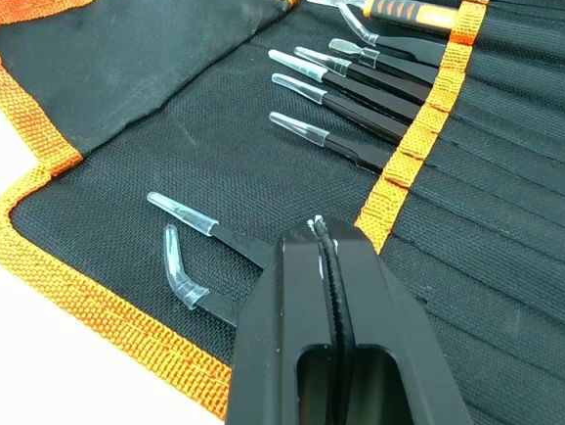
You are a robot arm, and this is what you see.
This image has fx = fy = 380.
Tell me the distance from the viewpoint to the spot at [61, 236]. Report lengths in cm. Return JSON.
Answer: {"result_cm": 10.9}
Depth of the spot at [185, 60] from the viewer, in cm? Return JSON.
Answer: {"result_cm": 15.3}
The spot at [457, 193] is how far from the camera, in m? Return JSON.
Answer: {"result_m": 0.122}
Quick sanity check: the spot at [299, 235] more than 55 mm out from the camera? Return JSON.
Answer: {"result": true}
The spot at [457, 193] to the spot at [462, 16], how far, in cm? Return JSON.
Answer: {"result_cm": 8.1}
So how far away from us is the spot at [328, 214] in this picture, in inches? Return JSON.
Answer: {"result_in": 4.7}
